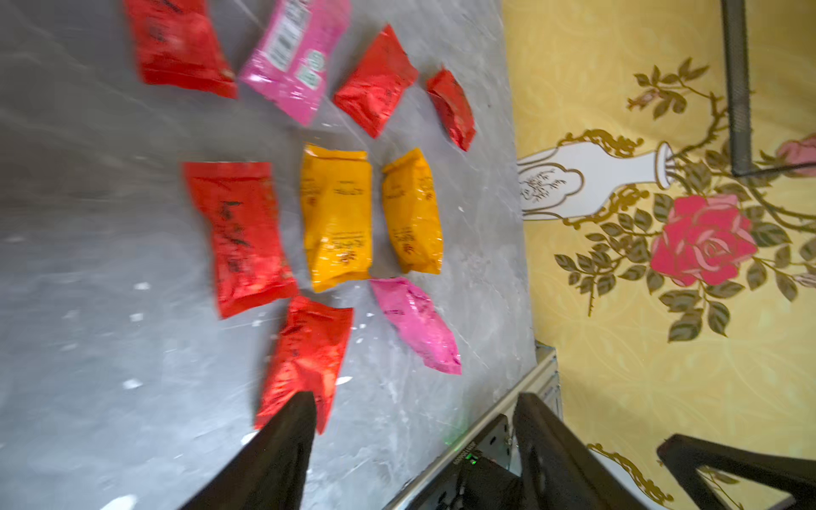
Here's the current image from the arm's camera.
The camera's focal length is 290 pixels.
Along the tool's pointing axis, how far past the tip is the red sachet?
0.098 metres
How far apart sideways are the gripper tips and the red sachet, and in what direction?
left by 0.080 metres
